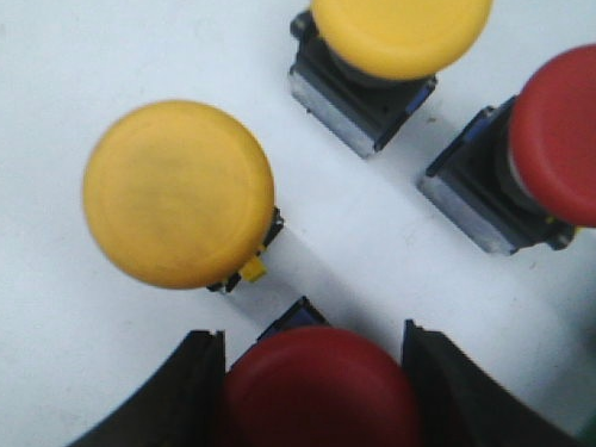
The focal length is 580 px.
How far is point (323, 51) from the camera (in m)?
0.15
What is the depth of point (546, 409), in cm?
19.1
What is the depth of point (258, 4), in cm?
19.5
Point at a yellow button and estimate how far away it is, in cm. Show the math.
Location: (179, 187)
Edges: (84, 194), (273, 194)
Size in pixels = 273 - 84 = 189 px
Real size ~ 3.7 cm
Depth = focal length * real size / size in pixels = 580 * 3.7 / 189 = 11.4 cm
